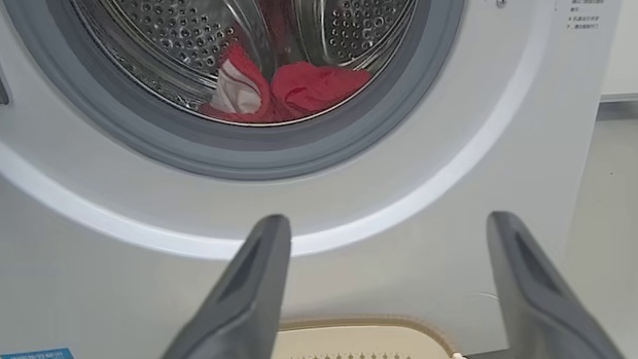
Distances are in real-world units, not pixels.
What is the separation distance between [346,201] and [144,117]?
0.552ft

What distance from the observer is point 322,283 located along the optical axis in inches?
18.03

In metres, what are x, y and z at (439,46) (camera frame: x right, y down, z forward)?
(0.091, -0.099, 0.366)

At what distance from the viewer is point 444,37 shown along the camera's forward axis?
0.361 m

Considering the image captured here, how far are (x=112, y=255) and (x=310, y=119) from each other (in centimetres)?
19.4

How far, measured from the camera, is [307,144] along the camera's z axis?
1.303 ft

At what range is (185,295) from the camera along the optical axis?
45.5cm

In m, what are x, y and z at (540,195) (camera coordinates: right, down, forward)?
(0.194, 0.014, 0.419)

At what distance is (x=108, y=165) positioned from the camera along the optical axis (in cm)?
39.8

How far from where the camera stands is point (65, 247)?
0.419 metres

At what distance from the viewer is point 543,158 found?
396mm

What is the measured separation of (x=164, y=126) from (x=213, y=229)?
95 mm

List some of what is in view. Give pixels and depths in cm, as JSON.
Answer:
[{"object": "clothes", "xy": [282, 87], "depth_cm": 46.2}]

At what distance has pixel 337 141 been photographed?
0.395 m

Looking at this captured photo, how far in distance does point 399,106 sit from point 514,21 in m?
0.108
